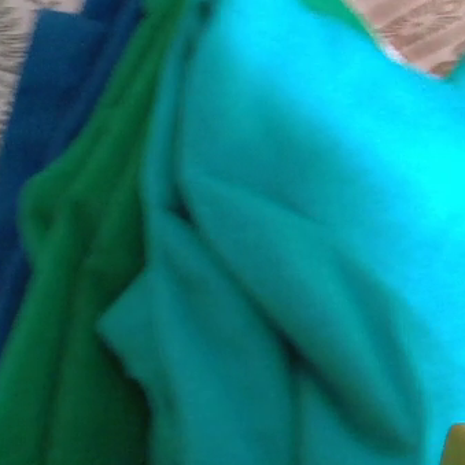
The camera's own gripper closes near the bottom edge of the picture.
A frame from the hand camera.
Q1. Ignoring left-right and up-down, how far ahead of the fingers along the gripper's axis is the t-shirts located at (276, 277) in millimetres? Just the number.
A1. 12

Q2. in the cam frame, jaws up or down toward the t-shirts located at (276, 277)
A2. up

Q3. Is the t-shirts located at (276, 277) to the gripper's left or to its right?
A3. right

